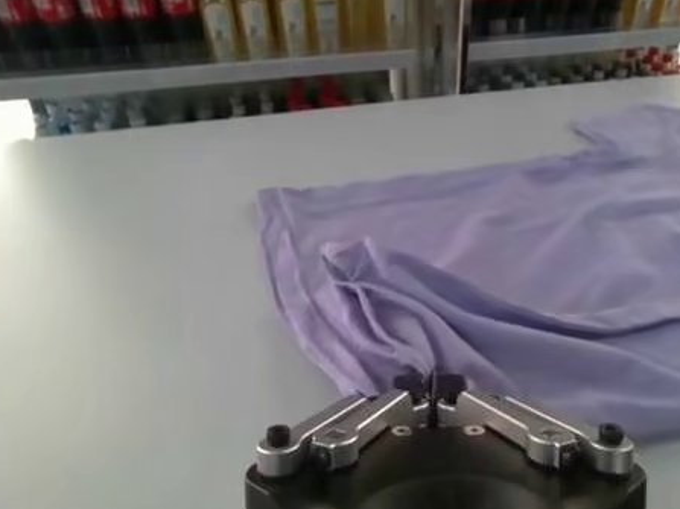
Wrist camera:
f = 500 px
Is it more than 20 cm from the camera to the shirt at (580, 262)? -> Yes.
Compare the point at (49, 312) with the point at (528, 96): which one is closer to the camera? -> The point at (49, 312).
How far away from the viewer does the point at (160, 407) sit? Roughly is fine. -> 28 cm.
